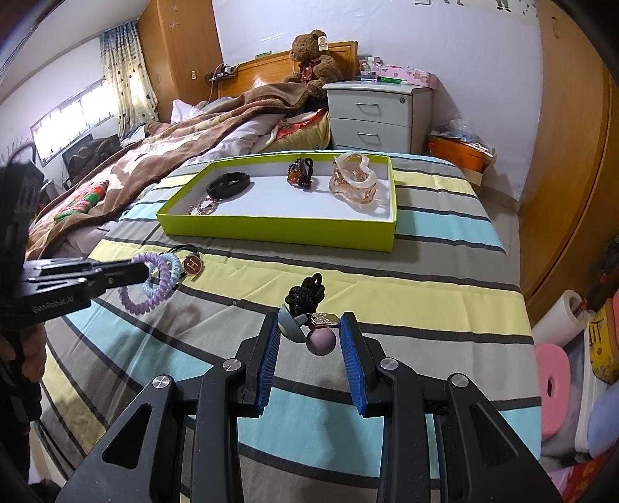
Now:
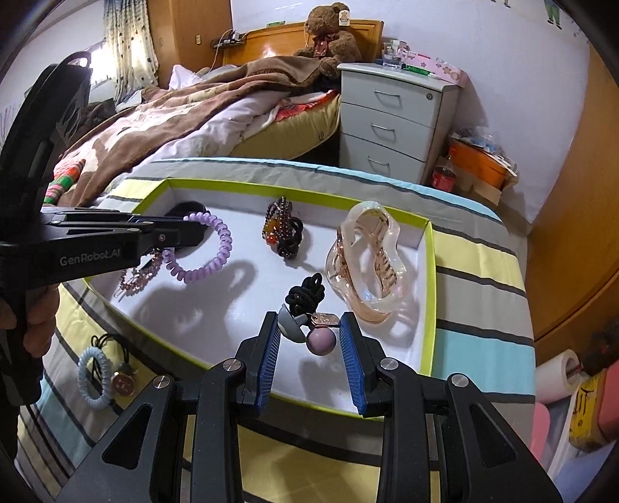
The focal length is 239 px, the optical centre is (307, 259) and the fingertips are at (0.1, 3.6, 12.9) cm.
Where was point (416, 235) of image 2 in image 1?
[383, 171]
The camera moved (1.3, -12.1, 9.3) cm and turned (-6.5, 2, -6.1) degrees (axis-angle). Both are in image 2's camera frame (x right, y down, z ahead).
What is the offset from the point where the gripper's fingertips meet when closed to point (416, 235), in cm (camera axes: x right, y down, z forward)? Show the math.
Match in image 1: (383, 171)
Lens distortion: too large to triangulate
Depth by eye ≈ 18.7 cm
Right of the camera ≈ 9.3 cm
Down from the camera ≈ -2.0 cm
From the fingertips = (right, down, depth) - fingertips = (9.3, -2.0, 18.7) - (0.1, 3.6, 12.9) = (9.2, -5.6, 5.8) cm
Between the fingers? no
